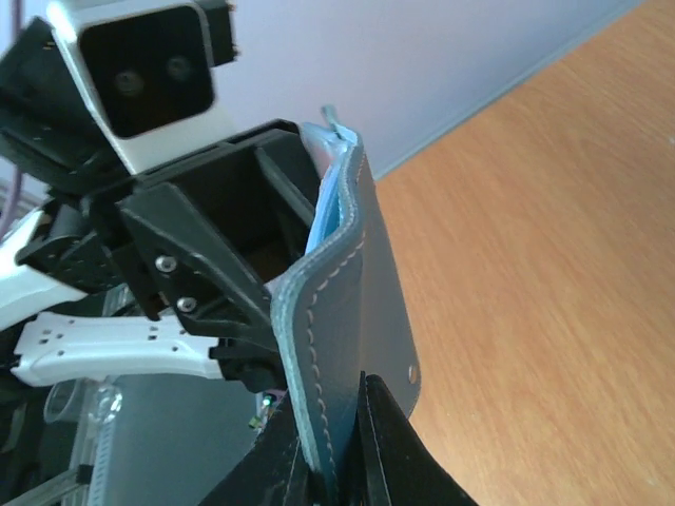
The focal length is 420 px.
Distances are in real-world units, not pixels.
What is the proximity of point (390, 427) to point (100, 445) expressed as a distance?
2.779 feet

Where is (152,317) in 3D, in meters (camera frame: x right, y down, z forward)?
(-0.082, 0.031, 0.186)

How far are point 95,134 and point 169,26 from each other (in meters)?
0.098

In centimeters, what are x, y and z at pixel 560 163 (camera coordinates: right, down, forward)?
(25.8, -9.8, 47.0)

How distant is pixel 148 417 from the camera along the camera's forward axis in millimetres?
685

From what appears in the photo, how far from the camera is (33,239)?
27.4cm

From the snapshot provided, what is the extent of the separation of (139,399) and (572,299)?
69.2 cm

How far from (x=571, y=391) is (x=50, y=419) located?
0.761 metres

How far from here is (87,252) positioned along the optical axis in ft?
0.848

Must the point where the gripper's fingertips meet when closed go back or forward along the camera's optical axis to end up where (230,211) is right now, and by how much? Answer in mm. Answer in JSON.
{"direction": "forward", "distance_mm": 79}

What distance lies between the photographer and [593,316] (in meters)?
0.377

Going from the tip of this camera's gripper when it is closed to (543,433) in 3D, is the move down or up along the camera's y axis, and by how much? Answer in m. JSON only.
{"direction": "down", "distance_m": 0.126}

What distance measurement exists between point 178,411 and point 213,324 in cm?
57.6

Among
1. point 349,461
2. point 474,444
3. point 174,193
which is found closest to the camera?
point 349,461

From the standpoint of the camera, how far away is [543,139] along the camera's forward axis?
1.635 ft

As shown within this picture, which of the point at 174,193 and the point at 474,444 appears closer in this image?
the point at 174,193

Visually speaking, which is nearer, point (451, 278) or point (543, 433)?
point (543, 433)

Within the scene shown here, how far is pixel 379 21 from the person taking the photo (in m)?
0.536

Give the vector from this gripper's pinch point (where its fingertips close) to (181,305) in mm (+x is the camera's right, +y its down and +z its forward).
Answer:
(-60, -12, 66)

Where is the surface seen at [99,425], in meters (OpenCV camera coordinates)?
(-0.429, 0.321, 0.750)

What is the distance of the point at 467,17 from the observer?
55.2 cm

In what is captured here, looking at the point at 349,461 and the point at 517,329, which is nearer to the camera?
the point at 349,461

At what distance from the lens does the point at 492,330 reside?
16.77 inches

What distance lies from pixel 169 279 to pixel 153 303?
0.035 m

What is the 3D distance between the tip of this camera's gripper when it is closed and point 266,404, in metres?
0.469

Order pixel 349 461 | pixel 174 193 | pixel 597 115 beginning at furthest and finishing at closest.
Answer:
pixel 597 115 > pixel 174 193 > pixel 349 461

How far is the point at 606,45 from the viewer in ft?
1.670
